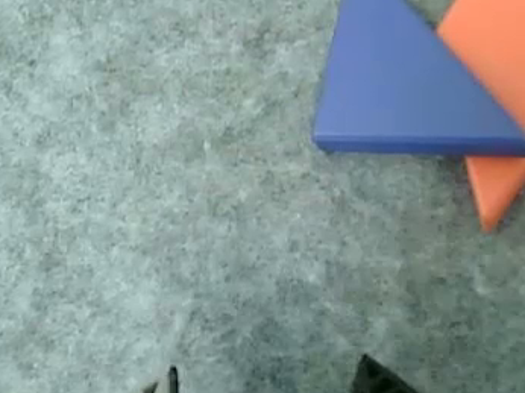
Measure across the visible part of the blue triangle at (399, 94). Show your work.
Real size ~ 3.2 cm
Edge pixels: (337, 150), (449, 50)
Size in the image = sqrt((449 - 337)**2 + (150 - 50)**2) = 150 px
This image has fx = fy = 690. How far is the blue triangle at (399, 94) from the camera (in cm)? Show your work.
Depth = focal length * real size / size in the image = 690 * 3.2 / 150 = 14.7 cm
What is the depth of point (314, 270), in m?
0.153
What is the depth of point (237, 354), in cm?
15.3
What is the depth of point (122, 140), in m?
0.166
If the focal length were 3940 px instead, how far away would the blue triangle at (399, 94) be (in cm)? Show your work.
Depth = focal length * real size / size in the image = 3940 * 3.2 / 150 = 84.1 cm
